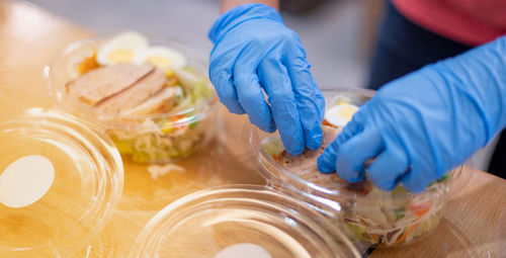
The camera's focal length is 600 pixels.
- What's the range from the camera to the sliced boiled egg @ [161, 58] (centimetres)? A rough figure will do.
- It's roughly 67 centimetres from the lens.
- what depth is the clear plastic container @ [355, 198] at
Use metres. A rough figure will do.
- It's roughly 0.46 metres from the lens.
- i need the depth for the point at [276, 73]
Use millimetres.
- It's roughly 509 millimetres from the lens.
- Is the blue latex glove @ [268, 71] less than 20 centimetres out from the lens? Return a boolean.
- False
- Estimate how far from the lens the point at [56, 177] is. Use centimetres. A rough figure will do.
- Somewhere near 50 centimetres.
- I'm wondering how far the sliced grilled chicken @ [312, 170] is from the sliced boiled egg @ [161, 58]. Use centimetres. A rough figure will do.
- Around 26 centimetres, point to point.
